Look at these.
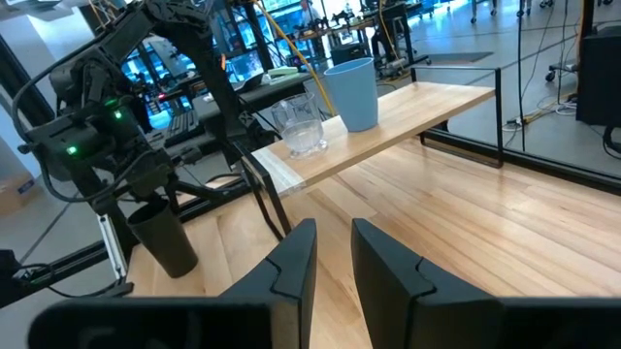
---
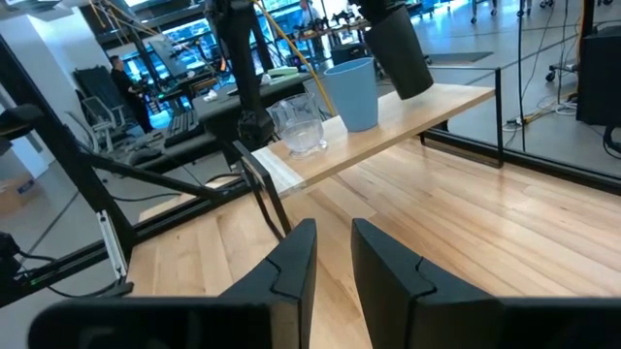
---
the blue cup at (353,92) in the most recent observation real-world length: 11.3 cm
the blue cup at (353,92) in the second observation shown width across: 7.5 cm
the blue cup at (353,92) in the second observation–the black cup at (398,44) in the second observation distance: 11.3 cm
